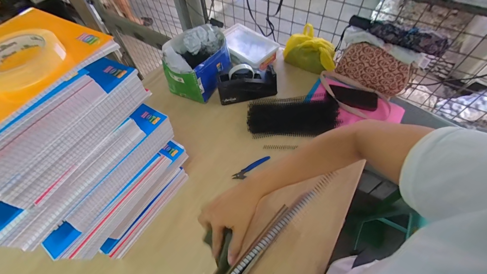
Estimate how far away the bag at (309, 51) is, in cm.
82.6
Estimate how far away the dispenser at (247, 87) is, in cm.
79.4
